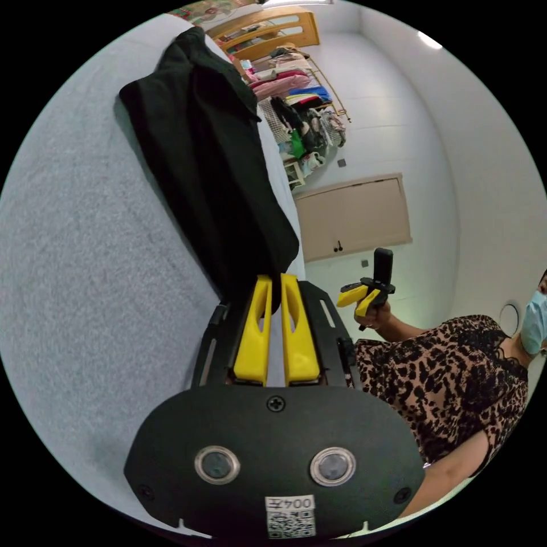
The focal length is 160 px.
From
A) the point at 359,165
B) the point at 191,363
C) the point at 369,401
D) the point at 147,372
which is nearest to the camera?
the point at 369,401

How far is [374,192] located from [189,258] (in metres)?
3.027

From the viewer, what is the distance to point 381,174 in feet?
6.538

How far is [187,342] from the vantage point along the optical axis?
125 millimetres

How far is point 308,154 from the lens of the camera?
6.065 ft

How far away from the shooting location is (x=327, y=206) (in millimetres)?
2530

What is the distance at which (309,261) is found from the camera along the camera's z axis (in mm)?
3030

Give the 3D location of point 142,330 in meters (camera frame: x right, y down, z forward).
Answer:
(-0.098, 0.037, 0.089)

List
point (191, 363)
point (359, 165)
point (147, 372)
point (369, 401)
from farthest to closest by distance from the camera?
1. point (359, 165)
2. point (191, 363)
3. point (147, 372)
4. point (369, 401)

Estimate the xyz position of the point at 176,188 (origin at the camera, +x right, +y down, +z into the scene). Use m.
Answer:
(-0.093, -0.085, 0.118)

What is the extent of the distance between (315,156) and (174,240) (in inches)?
101.05

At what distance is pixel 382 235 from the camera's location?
241.6 cm

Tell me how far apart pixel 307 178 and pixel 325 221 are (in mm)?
820

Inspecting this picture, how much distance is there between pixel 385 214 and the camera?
7.372ft

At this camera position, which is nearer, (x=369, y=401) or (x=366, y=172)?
(x=369, y=401)

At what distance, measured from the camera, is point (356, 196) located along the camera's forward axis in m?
2.296

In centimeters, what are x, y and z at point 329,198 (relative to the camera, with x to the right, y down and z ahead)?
(91.0, -139.2, 245.8)

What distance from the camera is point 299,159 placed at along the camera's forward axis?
1964 mm

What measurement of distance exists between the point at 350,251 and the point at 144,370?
121.62 inches

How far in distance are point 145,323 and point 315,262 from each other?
311.2 cm

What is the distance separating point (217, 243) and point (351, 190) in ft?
9.531

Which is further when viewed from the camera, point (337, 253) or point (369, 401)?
point (337, 253)

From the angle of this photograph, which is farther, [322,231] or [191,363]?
[322,231]
